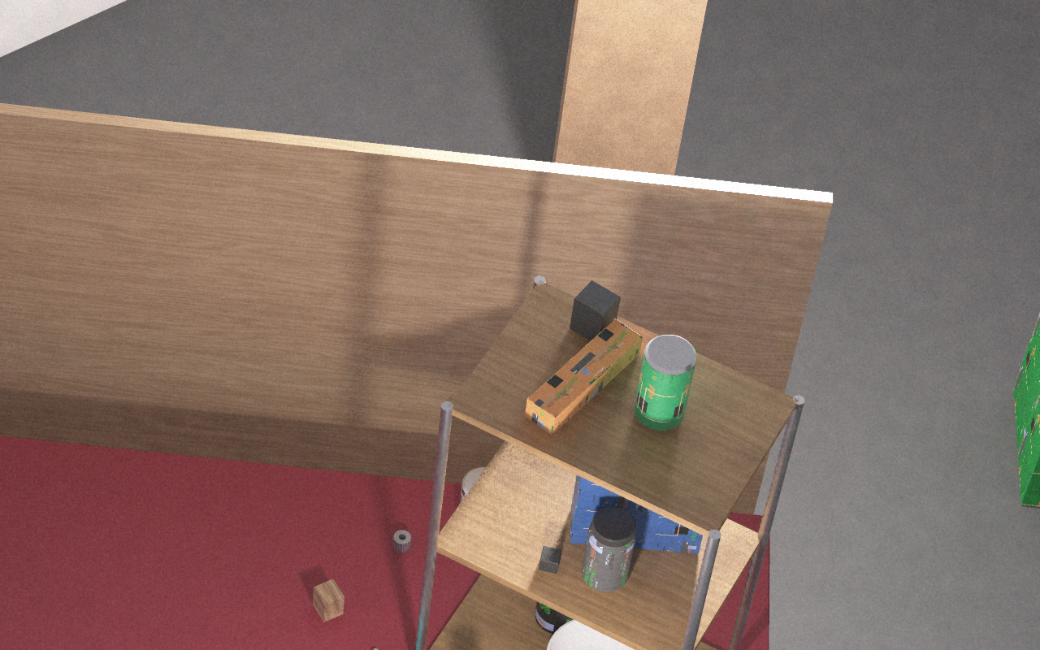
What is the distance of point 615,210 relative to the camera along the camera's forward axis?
413.7cm

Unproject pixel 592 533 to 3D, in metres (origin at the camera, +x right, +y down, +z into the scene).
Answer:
(0.097, 0.278, 3.785)

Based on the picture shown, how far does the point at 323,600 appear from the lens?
413.2 cm

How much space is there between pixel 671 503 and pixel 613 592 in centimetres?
31.1

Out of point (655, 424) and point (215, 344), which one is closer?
point (655, 424)

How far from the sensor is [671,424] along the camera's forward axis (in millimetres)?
3649

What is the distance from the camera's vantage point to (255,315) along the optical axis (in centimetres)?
436.7

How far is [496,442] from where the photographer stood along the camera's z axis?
14.985 feet

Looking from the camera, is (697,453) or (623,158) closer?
(697,453)

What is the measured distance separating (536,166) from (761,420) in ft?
1.999

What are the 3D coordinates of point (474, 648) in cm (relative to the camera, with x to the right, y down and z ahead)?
(-6.6, 47.2, 413.9)

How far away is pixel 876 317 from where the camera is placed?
5.753 metres

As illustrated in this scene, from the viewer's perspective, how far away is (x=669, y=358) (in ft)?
11.745

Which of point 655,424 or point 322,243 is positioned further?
point 322,243

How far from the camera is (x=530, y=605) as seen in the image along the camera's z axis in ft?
13.769

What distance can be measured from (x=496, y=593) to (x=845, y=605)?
4.125ft

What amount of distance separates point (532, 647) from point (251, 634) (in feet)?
1.346
